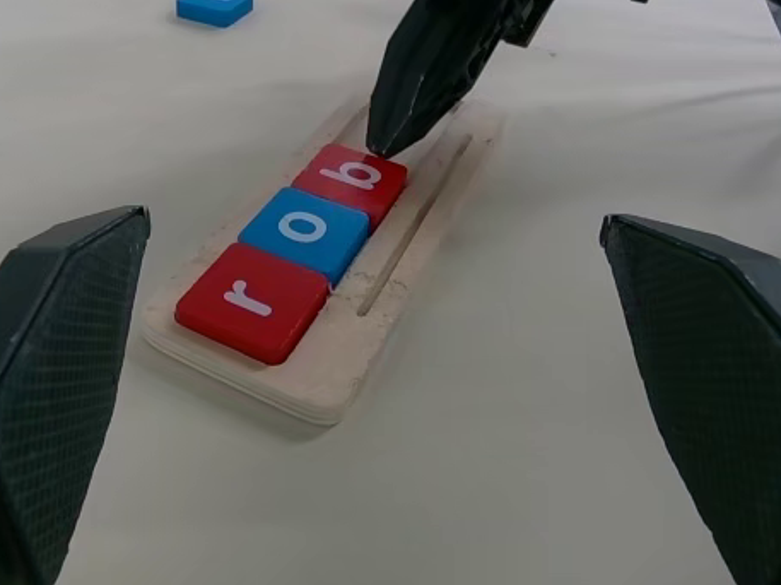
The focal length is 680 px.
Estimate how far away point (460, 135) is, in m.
0.241
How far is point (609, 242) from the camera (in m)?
0.103
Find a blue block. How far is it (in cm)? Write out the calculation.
Pixel: (313, 231)
Edges: (262, 210), (357, 252)
Apparent size = sqrt((357 - 262)^2 + (252 - 210)^2) = 104 px
True size ≈ 3.1 cm
Distance = focal length * true size / apparent size = 680 * 3.1 / 104 = 20.3 cm
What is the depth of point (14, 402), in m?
0.061
